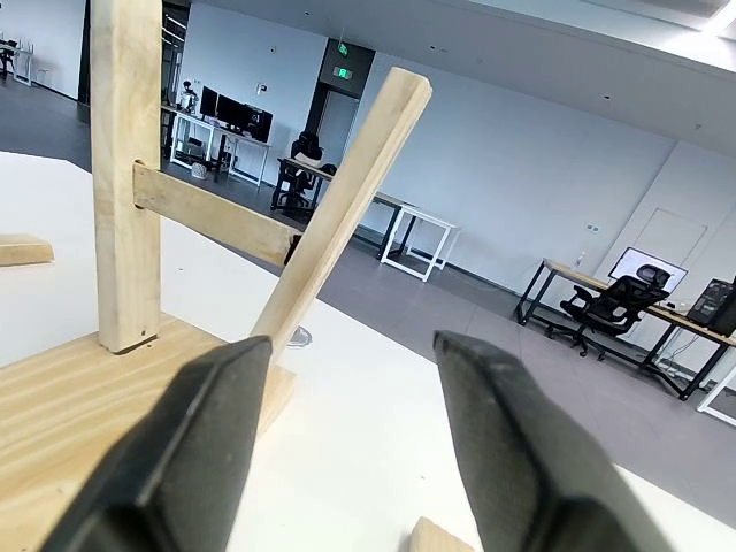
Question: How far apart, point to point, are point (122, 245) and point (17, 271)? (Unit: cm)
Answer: 20.0cm

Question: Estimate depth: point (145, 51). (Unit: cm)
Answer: 19.2cm

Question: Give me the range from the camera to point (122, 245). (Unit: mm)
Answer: 222mm

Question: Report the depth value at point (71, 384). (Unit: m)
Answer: 0.212m

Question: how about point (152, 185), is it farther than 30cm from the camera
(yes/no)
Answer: No

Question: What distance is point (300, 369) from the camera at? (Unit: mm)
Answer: 334mm

